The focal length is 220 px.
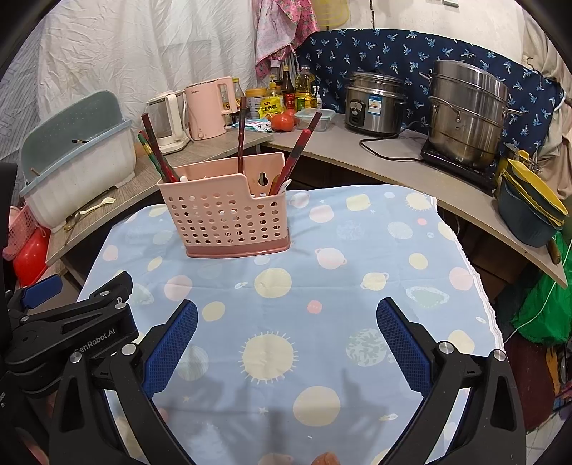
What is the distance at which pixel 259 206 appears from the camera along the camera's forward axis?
0.311m

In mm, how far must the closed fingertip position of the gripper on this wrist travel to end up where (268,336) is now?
157

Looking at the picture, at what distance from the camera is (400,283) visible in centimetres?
29.3

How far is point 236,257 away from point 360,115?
28.33 inches

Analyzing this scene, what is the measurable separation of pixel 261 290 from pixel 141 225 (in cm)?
33.8

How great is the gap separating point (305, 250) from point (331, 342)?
0.159m

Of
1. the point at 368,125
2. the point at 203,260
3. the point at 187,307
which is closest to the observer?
the point at 187,307

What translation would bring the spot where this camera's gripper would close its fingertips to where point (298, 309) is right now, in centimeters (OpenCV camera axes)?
(1.3, 5.5, 15.7)

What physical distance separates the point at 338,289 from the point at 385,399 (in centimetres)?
16.6

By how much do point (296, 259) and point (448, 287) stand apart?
9.83 inches

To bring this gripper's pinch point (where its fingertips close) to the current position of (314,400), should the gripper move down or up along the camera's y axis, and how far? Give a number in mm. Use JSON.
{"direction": "down", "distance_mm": 140}

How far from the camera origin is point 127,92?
0.527 meters

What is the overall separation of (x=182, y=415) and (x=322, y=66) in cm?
145.6

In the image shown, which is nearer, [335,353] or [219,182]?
[335,353]

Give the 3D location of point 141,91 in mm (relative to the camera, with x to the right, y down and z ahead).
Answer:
(-565, -574, 567)

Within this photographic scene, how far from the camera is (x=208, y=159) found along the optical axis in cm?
57.5

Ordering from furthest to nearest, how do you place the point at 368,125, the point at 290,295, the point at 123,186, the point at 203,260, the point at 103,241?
the point at 368,125, the point at 123,186, the point at 103,241, the point at 203,260, the point at 290,295

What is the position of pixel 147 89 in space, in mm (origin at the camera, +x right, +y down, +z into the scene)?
(-544, -587, 580)

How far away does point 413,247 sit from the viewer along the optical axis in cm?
33.7

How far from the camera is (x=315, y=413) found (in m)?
0.185

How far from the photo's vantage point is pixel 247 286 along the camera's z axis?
1.039 ft

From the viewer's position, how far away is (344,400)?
193 mm

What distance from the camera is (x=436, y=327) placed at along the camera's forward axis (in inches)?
9.13

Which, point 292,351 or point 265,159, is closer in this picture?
point 292,351

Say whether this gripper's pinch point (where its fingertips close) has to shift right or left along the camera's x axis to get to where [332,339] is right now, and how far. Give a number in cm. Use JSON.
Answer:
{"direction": "right", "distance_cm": 5.4}

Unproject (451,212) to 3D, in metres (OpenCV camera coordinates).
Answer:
(0.390, -0.067, 0.420)

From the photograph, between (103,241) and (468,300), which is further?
(103,241)
